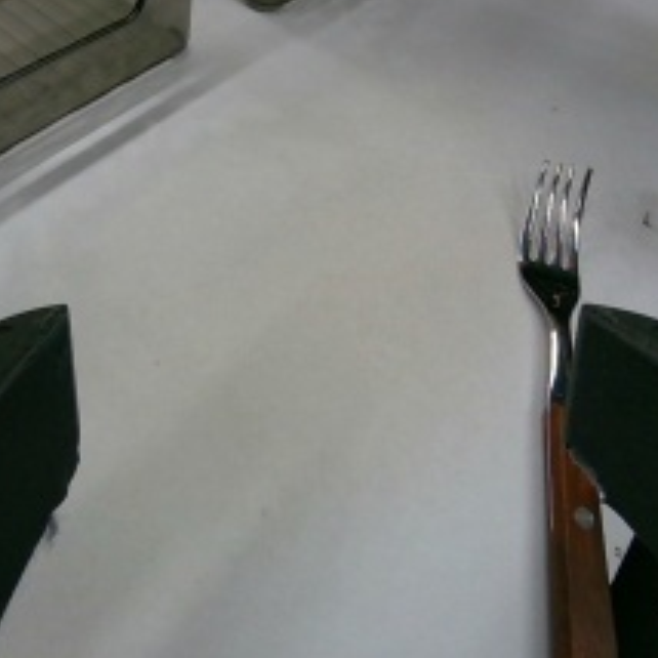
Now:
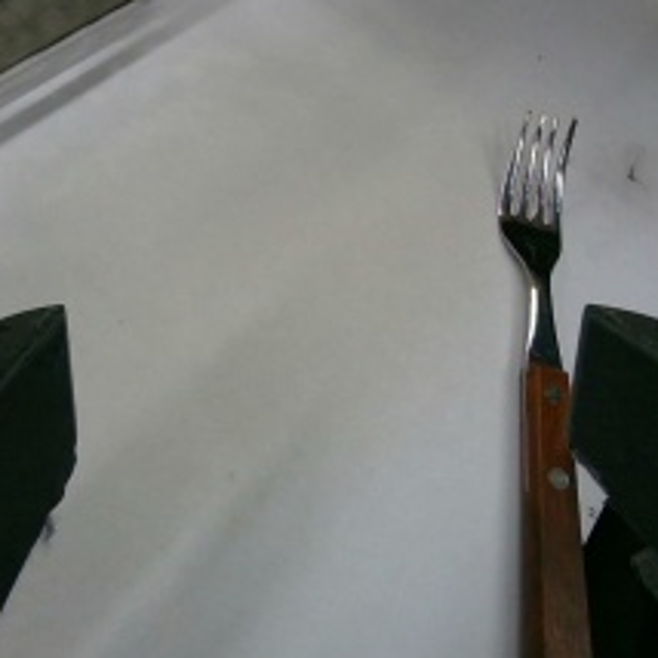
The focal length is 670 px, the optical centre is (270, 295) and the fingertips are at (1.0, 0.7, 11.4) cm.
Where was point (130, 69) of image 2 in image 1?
[164, 122]
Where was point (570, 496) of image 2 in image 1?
[595, 536]
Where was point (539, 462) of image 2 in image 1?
[564, 501]
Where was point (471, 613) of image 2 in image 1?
[502, 650]
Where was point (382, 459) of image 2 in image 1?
[409, 497]
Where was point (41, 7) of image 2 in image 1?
[83, 68]
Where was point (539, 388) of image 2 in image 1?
[561, 429]
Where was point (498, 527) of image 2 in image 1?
[525, 566]
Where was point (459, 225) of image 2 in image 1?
[480, 271]
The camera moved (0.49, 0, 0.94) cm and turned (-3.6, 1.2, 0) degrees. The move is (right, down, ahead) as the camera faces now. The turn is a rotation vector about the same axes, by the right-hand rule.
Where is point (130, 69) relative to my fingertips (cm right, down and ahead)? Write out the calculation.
Same point in image 1: (164, 122)
Lens distortion: small
Without the rotation = (164, 122) rotated by (3.6, -1.2, 0) degrees = (147, 76)
Disparity in x = 147 − 130 = 17 px
Pixels from centre = 147 − 270 = -123 px
Depth = (focal length × move right − pixels from centre × move ahead) / disparity = (670 × 0.49 − (-123) × 0.94) / 17 = (328.3 − (-115.62)) / 17 = 443.92 / 17 = 26.1 cm
Right of the camera = (x − centre x) × depth / focal length = (130 − 270) × 26.1 / 670 = -5.5 cm
Down from the camera = (y − centre y) × depth / focal length = (69 − 295) × 26.1 / 670 = -8.8 cm
From the fingertips = (right, down, depth) − fingertips = (-5.5, -8.8, 26.1) − (1.0, 0.7, 11.4) = (-6.5, -9.5, 14.7) cm
Between the fingers? no
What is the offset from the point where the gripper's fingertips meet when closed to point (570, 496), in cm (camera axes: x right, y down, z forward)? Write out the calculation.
Same point in image 1: (595, 536)
Lens distortion: small
Without the rotation = (595, 536) rotated by (3.6, -1.2, 0) degrees = (572, 487)
Disparity in y = 487 − 496 = -9 px, too small to triangulate
Depth by eye ≈ 18.7 cm
Right of the camera = (x − centre x) × depth / focal length = (570 − 270) × 18.7 / 670 = 8.4 cm
Down from the camera = (y − centre y) × depth / focal length = (496 − 295) × 18.7 / 670 = 5.6 cm
From the fingertips = (right, down, depth) − fingertips = (8.4, 5.6, 18.7) − (1.0, 0.7, 11.4) = (7.4, 4.9, 7.3) cm
Between the fingers? no
